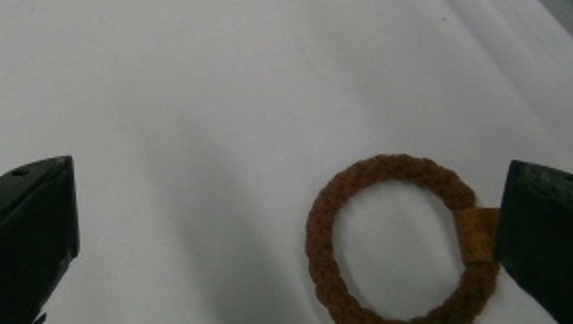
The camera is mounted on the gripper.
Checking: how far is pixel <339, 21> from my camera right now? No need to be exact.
15 centimeters
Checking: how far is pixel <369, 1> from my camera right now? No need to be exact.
15 centimeters
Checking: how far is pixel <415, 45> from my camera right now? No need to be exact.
14 centimeters
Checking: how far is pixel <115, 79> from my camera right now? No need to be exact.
15 centimeters
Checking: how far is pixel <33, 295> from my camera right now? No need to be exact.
7 centimeters
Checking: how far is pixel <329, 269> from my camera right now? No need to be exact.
12 centimeters
